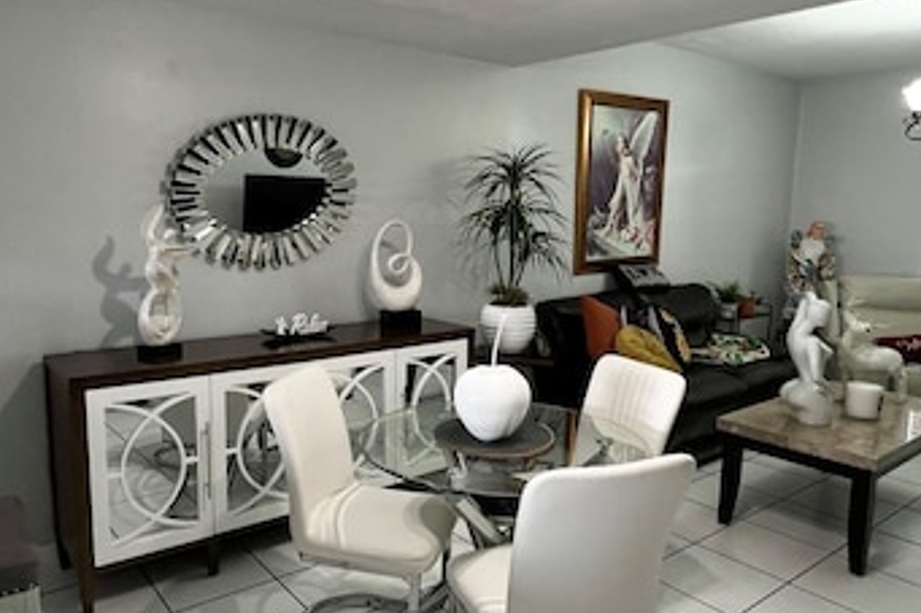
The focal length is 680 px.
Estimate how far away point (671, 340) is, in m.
4.051
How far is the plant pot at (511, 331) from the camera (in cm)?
356.6
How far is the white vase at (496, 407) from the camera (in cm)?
202.5
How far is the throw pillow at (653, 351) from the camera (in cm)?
362.1
